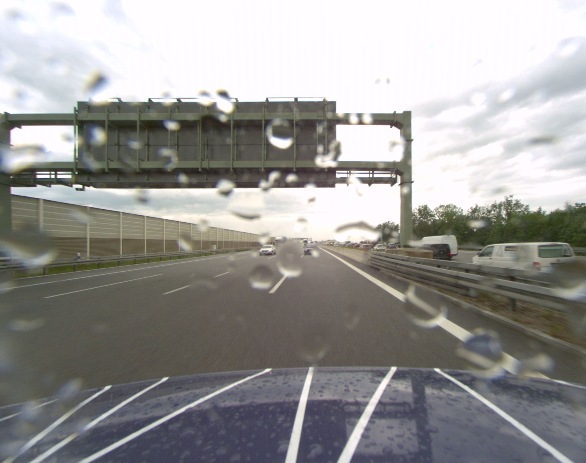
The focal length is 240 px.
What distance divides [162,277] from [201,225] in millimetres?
37267

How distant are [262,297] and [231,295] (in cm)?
118

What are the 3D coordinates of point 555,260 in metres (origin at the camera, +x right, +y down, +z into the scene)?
(11.30, 1.24, 9.49)

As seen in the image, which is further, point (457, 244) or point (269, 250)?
point (269, 250)

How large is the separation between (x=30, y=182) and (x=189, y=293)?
17306 mm

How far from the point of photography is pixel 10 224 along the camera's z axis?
57.2 ft

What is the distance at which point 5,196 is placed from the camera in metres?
17.3

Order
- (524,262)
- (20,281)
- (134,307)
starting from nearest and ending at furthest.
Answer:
1. (134,307)
2. (524,262)
3. (20,281)

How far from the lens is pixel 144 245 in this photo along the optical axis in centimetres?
3290

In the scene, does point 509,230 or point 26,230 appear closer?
point 26,230

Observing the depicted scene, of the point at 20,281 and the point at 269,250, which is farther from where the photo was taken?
the point at 269,250

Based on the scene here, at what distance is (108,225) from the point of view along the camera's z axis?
91.1 feet

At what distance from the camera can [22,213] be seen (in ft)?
66.3

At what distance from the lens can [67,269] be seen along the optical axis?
22093 millimetres

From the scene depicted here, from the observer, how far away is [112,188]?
728 inches

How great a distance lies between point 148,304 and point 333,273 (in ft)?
26.7

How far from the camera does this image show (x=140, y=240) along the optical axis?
32.1m

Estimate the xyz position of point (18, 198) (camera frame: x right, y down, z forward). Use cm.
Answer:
(-2019, -232, 2002)

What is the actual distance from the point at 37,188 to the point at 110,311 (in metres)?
18.6

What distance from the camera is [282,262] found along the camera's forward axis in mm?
20683

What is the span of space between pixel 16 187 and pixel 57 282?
10.7 meters

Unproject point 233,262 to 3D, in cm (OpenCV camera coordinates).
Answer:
(-541, 292, 2325)

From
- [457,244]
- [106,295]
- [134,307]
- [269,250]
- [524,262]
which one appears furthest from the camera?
[269,250]
